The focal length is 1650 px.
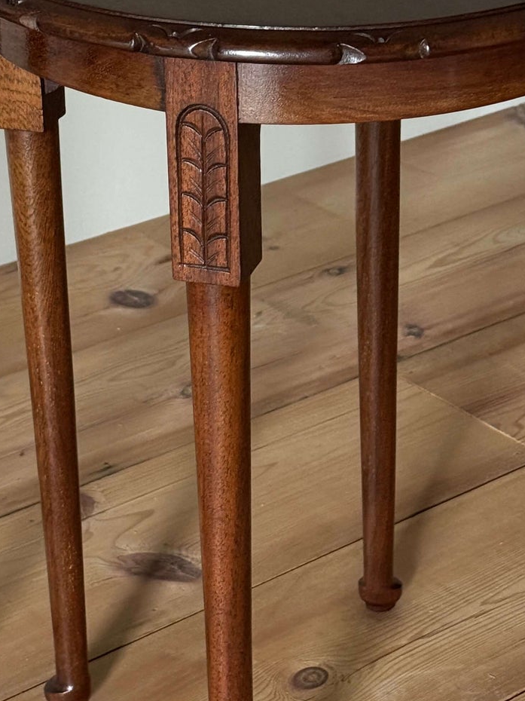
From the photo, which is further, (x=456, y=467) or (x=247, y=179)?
(x=456, y=467)

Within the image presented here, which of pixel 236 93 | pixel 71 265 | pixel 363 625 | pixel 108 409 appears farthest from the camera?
pixel 71 265

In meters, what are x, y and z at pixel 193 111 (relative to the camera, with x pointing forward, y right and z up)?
(0.96, -0.04, 0.14)

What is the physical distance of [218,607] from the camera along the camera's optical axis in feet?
3.59

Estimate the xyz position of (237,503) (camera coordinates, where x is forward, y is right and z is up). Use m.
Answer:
(1.07, -0.02, -0.10)

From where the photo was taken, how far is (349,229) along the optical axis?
7.52 ft

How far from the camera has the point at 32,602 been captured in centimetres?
155

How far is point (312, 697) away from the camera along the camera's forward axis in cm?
142

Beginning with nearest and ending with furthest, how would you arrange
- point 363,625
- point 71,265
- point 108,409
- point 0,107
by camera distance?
point 0,107 < point 363,625 < point 108,409 < point 71,265

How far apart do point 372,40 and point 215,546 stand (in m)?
0.35

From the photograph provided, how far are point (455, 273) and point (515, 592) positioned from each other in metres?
0.71

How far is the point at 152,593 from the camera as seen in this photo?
61.3 inches

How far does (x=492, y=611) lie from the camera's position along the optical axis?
152 cm

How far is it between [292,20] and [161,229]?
142 cm

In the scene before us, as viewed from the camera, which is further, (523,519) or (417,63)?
(523,519)

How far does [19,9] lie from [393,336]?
1.74 feet

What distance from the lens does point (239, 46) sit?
0.91m

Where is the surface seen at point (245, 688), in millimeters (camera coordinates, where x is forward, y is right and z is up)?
(1123, -12, -229)

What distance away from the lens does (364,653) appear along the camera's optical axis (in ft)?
4.82

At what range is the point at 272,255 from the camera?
222 cm

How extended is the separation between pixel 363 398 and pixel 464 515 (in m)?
0.28

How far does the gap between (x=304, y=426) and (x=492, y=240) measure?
0.57m

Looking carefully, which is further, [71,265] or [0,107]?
[71,265]
